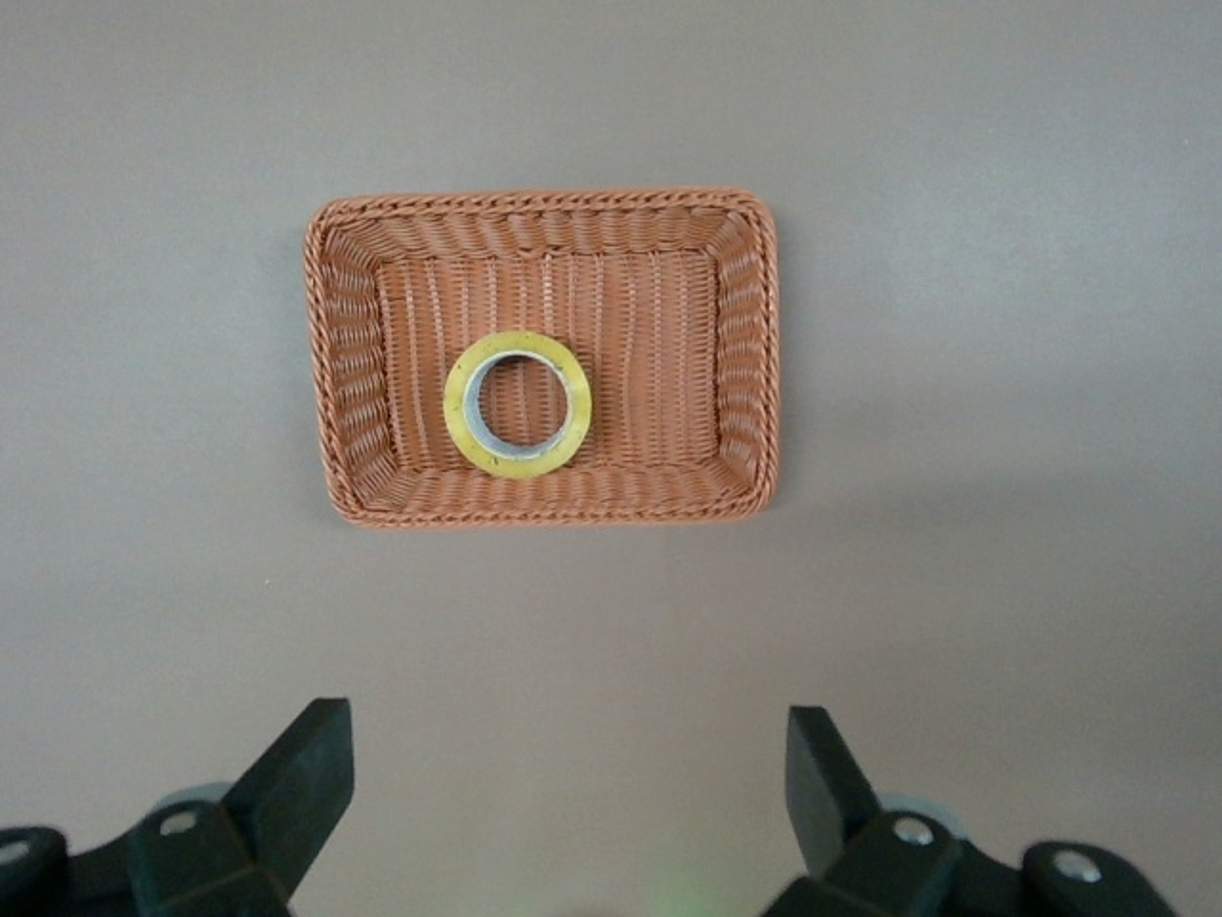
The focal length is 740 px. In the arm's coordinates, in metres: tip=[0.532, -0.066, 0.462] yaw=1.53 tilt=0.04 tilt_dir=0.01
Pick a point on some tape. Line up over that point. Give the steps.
Tape: at (506, 459)
Going straight down, the gripper lands at: (603, 473)
Gap right in the picture ≈ -0.073 m
Gap up in the picture ≈ 0.018 m
Picture right, in the arm's axes = (cos(yaw), sin(yaw)) = (cos(1.53), sin(1.53)) = (0.041, 0.999)
Picture up, in the arm's axes = (-sin(yaw), cos(yaw)) = (-0.999, 0.041)
Move = gap right × picture right + gap up × picture up = -0.073 × (0.041, 0.999) + 0.018 × (-0.999, 0.041) = (-0.021, -0.072) m
New position = tip + move = (0.532, -0.066) + (-0.021, -0.072) = (0.511, -0.138) m
Length of the move = √((-0.021)² + (-0.072)²) = 0.075 m
Lined up to begin with (within 0.02 m)? 0.075 ≥ 0.02, so no
